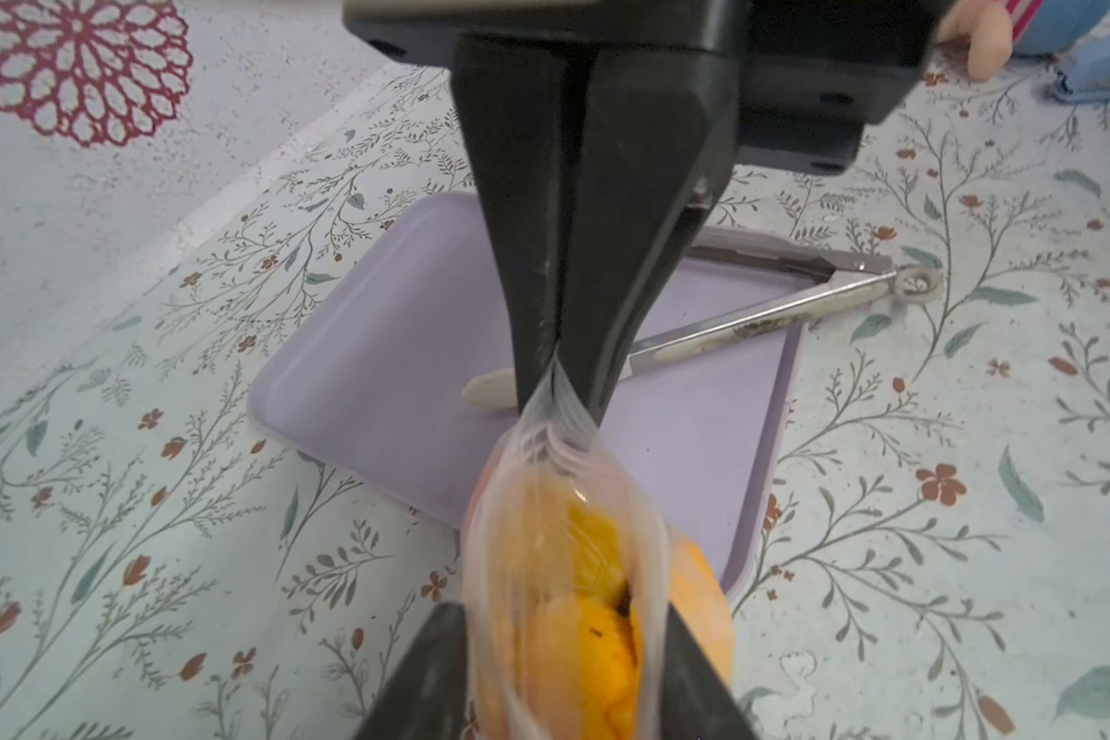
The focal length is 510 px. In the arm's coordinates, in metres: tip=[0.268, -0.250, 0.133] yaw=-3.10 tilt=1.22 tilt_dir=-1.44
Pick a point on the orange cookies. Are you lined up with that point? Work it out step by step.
Orange cookies: at (595, 660)
Where the gripper would land if lowered straight down: (567, 626)
Offset right in the image ~ 0.007 m
Offset up in the image ~ -0.007 m
Image right, in the arm's axes = (cos(yaw), sin(yaw)) = (cos(-3.10), sin(-3.10)) = (-0.999, -0.042)
Image up, in the arm's axes = (-sin(yaw), cos(yaw)) = (0.042, -0.999)
Move = offset right * image right + offset up * image up = 0.007 * (-0.999, -0.042) + (-0.007) * (0.042, -0.999) = (-0.007, 0.007) m
New position = tip + move = (0.268, -0.250) + (-0.007, 0.007) = (0.261, -0.243) m
Distance to move = sqrt((-0.007)**2 + 0.007**2) = 0.010 m
Lined up (within 0.02 m)? 0.010 < 0.02, so yes
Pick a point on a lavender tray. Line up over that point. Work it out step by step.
Lavender tray: at (384, 374)
Where the gripper would land if lowered straight down: (567, 626)
Offset right in the image ~ -0.143 m
Offset up in the image ~ 0.169 m
Image right, in the arm's axes = (cos(yaw), sin(yaw)) = (cos(-3.10), sin(-3.10)) = (-0.999, -0.042)
Image up, in the arm's axes = (-sin(yaw), cos(yaw)) = (0.042, -0.999)
Move = offset right * image right + offset up * image up = -0.143 * (-0.999, -0.042) + 0.169 * (0.042, -0.999) = (0.150, -0.163) m
New position = tip + move = (0.268, -0.250) + (0.150, -0.163) = (0.418, -0.413) m
Distance to move = sqrt(0.150**2 + (-0.163)**2) = 0.222 m
Lined up already (within 0.02 m)? 0.222 >= 0.02, so no
